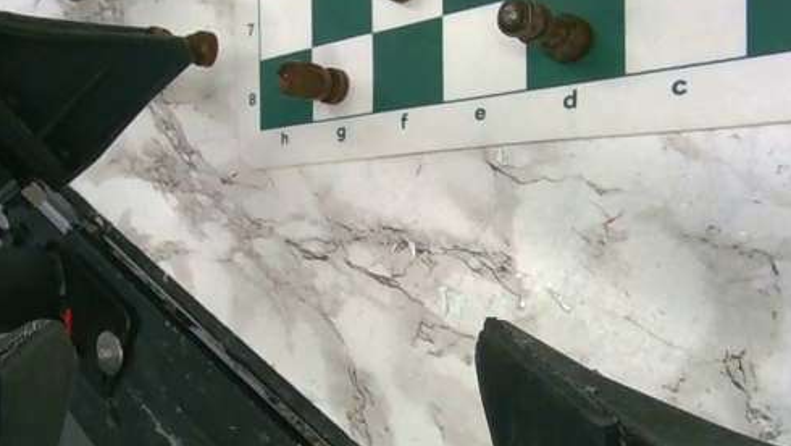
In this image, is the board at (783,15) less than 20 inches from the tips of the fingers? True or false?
True

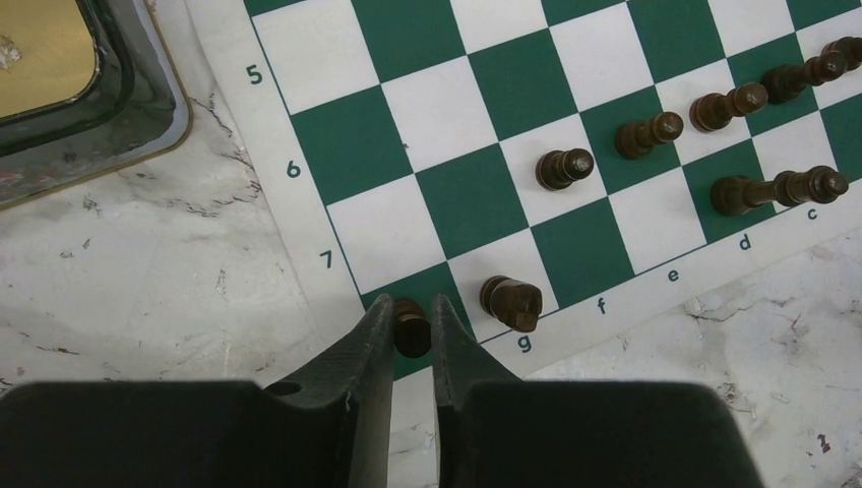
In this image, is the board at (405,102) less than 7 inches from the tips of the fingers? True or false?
True

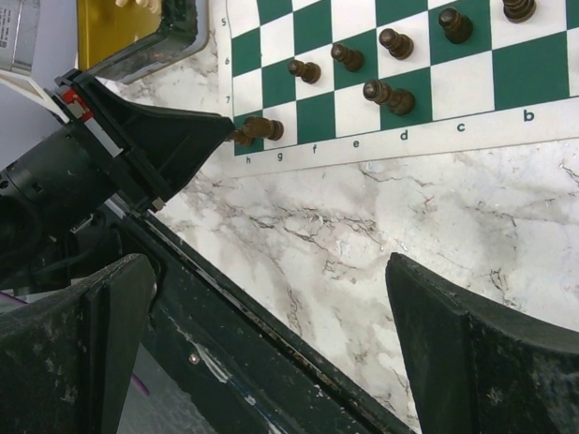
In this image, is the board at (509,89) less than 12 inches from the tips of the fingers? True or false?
True

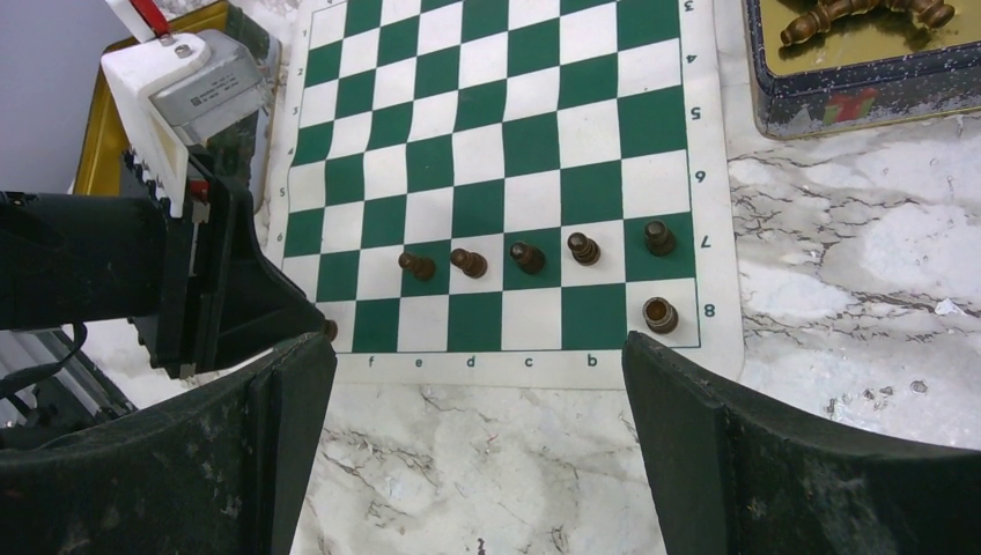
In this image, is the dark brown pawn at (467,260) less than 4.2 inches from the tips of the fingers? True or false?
False

